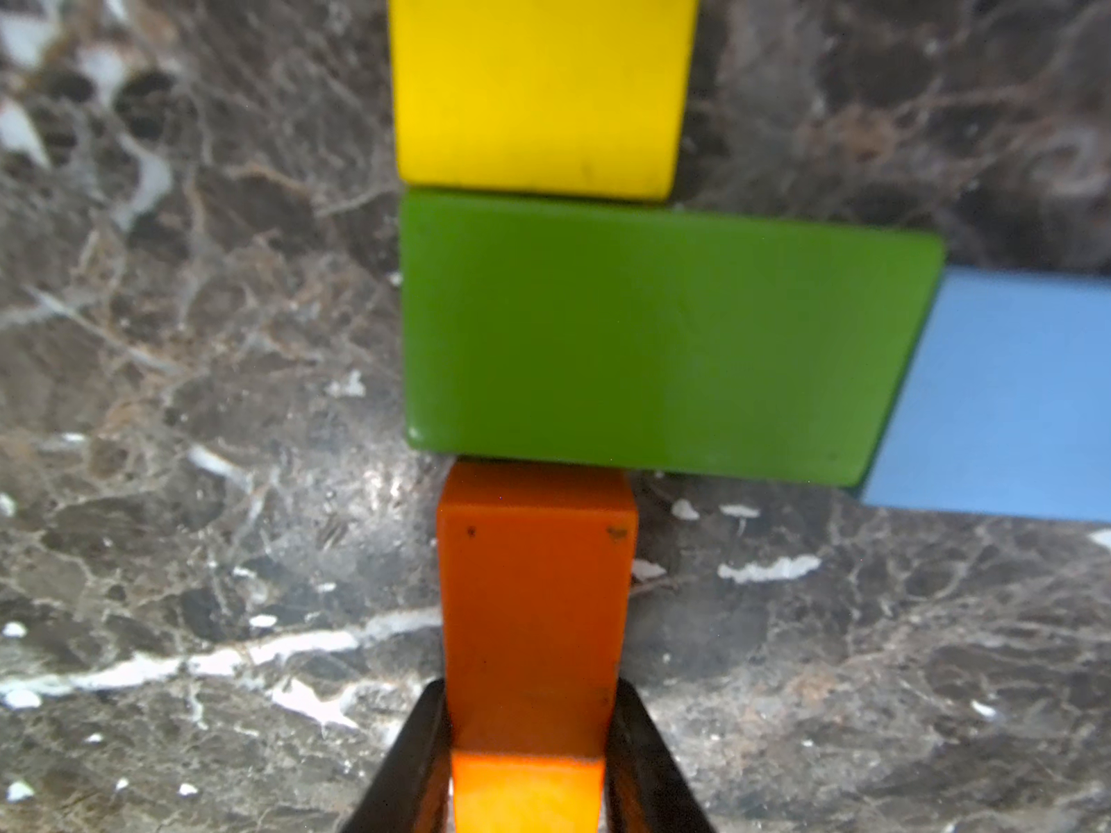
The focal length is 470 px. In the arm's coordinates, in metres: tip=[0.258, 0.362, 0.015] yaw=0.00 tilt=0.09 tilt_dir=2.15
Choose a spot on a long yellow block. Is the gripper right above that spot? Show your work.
Long yellow block: at (538, 91)
Going straight down, the gripper lands at: (527, 692)
Error right in the image ≈ 0.001 m
Error up in the image ≈ 0.094 m
Image right, in the arm's axes = (cos(yaw), sin(yaw)) = (cos(0.00), sin(0.00)) = (1.000, 0.000)
Image up, in the arm's axes = (-sin(yaw), cos(yaw)) = (0.000, 1.000)
Move = error right × image right + error up × image up = 0.001 × (1.000, 0.000) + 0.094 × (0.000, 1.000) = (0.001, 0.094) m
New position = tip + move = (0.258, 0.362) + (0.001, 0.094) = (0.259, 0.456) m
Length of the move = √(0.001² + 0.094²) = 0.094 m
Lined up (within 0.02 m)? 0.094 ≥ 0.02, so no
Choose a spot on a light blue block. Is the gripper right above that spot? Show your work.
Light blue block: at (1042, 421)
Going straight down, the gripper lands at: (527, 692)
Error right in the image ≈ 0.063 m
Error up in the image ≈ 0.062 m
Image right, in the arm's axes = (cos(yaw), sin(yaw)) = (cos(0.00), sin(0.00)) = (1.000, 0.000)
Image up, in the arm's axes = (-sin(yaw), cos(yaw)) = (0.000, 1.000)
Move = error right × image right + error up × image up = 0.063 × (1.000, 0.000) + 0.062 × (0.000, 1.000) = (0.063, 0.062) m
New position = tip + move = (0.258, 0.362) + (0.063, 0.062) = (0.321, 0.424) m
Length of the move = √(0.063² + 0.062²) = 0.088 m
Lined up (within 0.02 m)? 0.088 ≥ 0.02, so no
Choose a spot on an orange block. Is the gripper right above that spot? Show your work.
Orange block: at (538, 527)
Going straight down, the gripper lands at: (527, 692)
Error right in the image ≈ 0.002 m
Error up in the image ≈ 0.045 m
Image right, in the arm's axes = (cos(yaw), sin(yaw)) = (cos(0.00), sin(0.00)) = (1.000, 0.000)
Image up, in the arm's axes = (-sin(yaw), cos(yaw)) = (0.000, 1.000)
Move = error right × image right + error up × image up = 0.002 × (1.000, 0.000) + 0.045 × (0.000, 1.000) = (0.002, 0.045) m
New position = tip + move = (0.258, 0.362) + (0.002, 0.045) = (0.260, 0.407) m
Length of the move = √(0.002² + 0.045²) = 0.045 m
Lined up (within 0.02 m)? 0.045 ≥ 0.02, so no
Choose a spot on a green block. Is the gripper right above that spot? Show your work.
Green block: at (625, 337)
Going straight down, the gripper lands at: (527, 692)
Error right in the image ≈ 0.012 m
Error up in the image ≈ 0.071 m
Image right, in the arm's axes = (cos(yaw), sin(yaw)) = (cos(0.00), sin(0.00)) = (1.000, 0.000)
Image up, in the arm's axes = (-sin(yaw), cos(yaw)) = (0.000, 1.000)
Move = error right × image right + error up × image up = 0.012 × (1.000, 0.000) + 0.071 × (0.000, 1.000) = (0.012, 0.071) m
New position = tip + move = (0.258, 0.362) + (0.012, 0.071) = (0.270, 0.433) m
Length of the move = √(0.012² + 0.071²) = 0.072 m
Lined up (within 0.02 m)? 0.072 ≥ 0.02, so no
